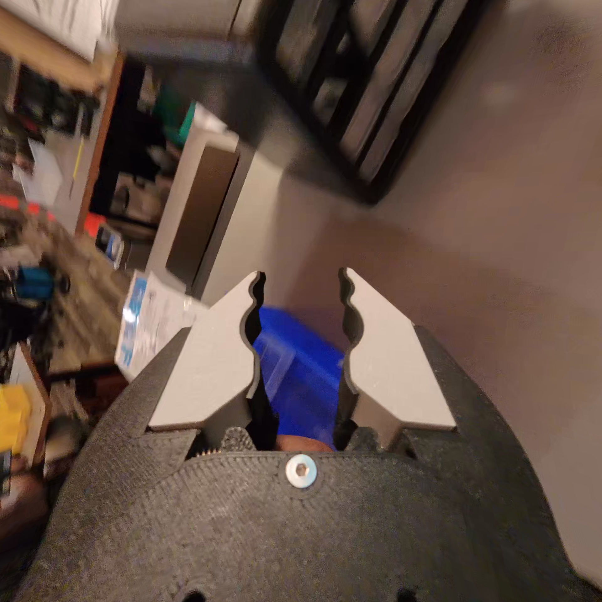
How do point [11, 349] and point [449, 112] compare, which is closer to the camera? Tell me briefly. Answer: Between point [11, 349] and point [449, 112], the one that comes first in depth is point [449, 112].
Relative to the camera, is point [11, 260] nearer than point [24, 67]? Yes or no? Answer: no
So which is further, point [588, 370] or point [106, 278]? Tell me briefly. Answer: Of the pair point [588, 370] and point [106, 278], the one farther out is point [106, 278].
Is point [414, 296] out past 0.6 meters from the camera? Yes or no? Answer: no
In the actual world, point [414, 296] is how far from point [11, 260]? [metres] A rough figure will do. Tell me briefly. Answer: A string stretched from point [414, 296] to point [11, 260] would measure 4.40 meters.
